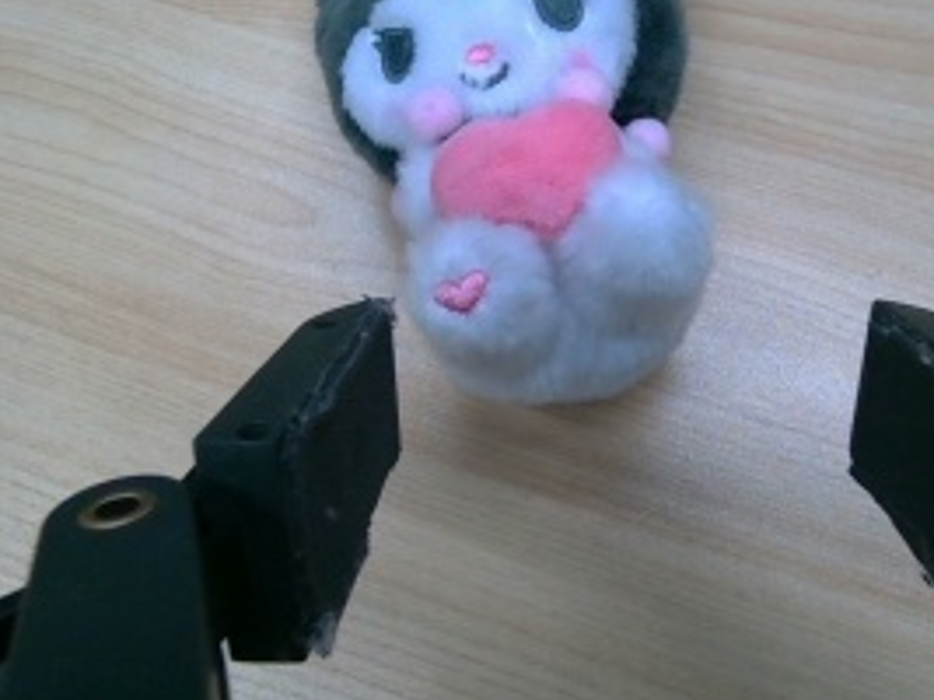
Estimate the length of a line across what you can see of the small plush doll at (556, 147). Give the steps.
Real span ≈ 5.7 cm
Endpoints: (368, 163), (667, 139)
Apparent span = √((667 - 368)² + (163 - 139)²) = 300 px
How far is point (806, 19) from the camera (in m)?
0.197
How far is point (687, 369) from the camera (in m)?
0.159
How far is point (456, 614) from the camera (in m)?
0.140
